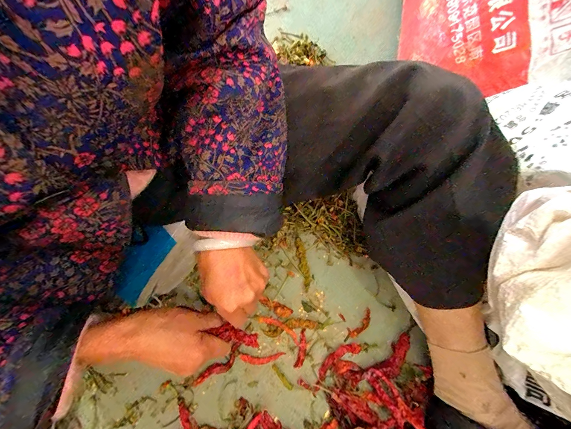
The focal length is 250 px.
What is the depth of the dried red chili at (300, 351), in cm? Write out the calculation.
Edges: (304, 330), (297, 368)
Physical size ≈ 5.7 cm
Apparent size = sqrt((304 - 297)^2 + (368 - 330)^2) = 39 px
Distance = focal length * physical size / apparent size = 250 * 5.7 / 39 = 36.5 cm
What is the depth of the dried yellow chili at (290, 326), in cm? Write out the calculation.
Edges: (258, 321), (324, 324)
Physical size ≈ 9.9 cm
Apparent size = sqrt((324 - 258)^2 + (324 - 321)^2) = 66 px
Distance = focal length * physical size / apparent size = 250 * 9.9 / 66 = 37.5 cm
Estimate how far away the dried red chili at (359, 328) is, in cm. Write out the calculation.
Edges: (370, 312), (344, 341)
Physical size ≈ 5.8 cm
Apparent size = sqrt((370 - 344)^2 + (341 - 312)^2) = 39 px
Distance = focal length * physical size / apparent size = 250 * 5.8 / 39 = 37.2 cm
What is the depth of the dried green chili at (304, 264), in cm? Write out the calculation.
Edges: (296, 237), (308, 289)
Physical size ≈ 8.6 cm
Apparent size = sqrt((308 - 296)^2 + (289 - 237)^2) = 53 px
Distance = focal length * physical size / apparent size = 250 * 8.6 / 53 = 40.6 cm
